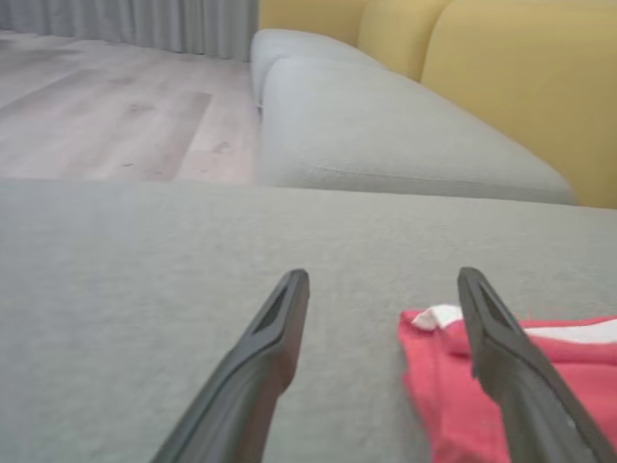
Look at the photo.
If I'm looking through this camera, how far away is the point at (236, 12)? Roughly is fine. 323 cm
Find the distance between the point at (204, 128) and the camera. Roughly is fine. 171 cm
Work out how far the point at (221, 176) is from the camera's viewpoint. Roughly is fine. 131 cm
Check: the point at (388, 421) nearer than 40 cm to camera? Yes
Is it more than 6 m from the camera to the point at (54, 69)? No
